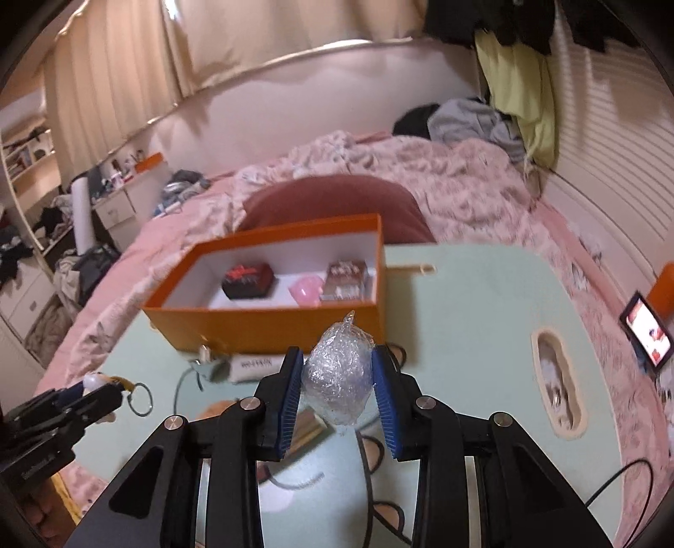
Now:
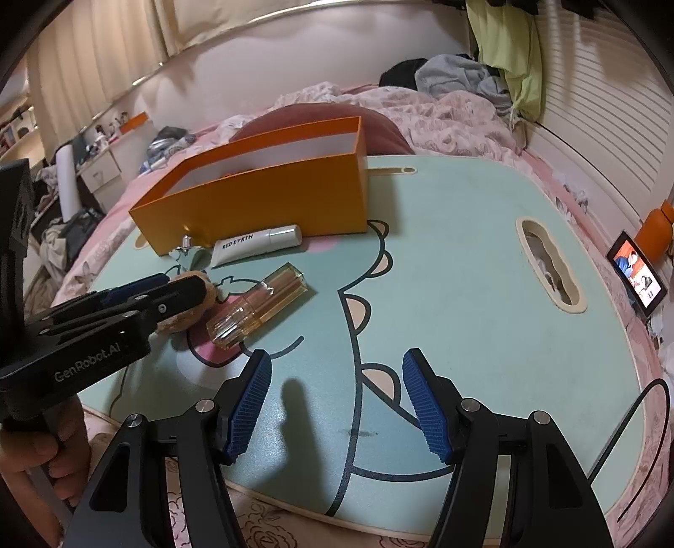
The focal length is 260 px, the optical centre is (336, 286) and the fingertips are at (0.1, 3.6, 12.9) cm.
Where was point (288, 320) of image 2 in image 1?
[308, 456]
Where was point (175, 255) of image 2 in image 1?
[193, 363]
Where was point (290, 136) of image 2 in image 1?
[306, 232]
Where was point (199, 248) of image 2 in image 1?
[217, 361]
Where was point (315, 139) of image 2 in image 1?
[332, 237]
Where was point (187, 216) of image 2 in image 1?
[203, 328]
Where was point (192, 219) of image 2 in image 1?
[209, 333]
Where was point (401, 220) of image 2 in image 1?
[419, 343]
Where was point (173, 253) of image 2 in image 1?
[191, 359]
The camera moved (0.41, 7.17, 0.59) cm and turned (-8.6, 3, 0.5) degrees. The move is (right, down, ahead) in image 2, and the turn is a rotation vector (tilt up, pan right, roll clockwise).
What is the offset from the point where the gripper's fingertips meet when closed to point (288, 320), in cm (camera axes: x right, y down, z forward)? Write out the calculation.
In image 1: (308, 456)
Lens distortion: too large to triangulate
Estimated depth ≈ 16.1 cm
Right of the camera = (x − centre x) × depth ÷ focal length = (288 − 336) × 16.1 ÷ 260 = -3.0 cm
Down from the camera = (y − centre y) × depth ÷ focal length = (320 − 286) × 16.1 ÷ 260 = 2.1 cm
Offset = (right, down, depth) − fingertips = (-3.0, 2.1, 16.1) − (0.1, 3.6, 12.9) = (-3.1, -1.5, 3.2) cm
Between the fingers? no
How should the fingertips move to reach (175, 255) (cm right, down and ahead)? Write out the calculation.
In image 1: (193, 363)
Lens distortion: too large to triangulate
Estimated depth ≈ 21.5 cm
Right of the camera ≈ -15.5 cm
Down from the camera ≈ -3.0 cm
Offset = (right, down, depth) − fingertips = (-15.5, -3.0, 21.5) − (0.1, 3.6, 12.9) = (-15.6, -6.6, 8.6) cm
Between the fingers? no
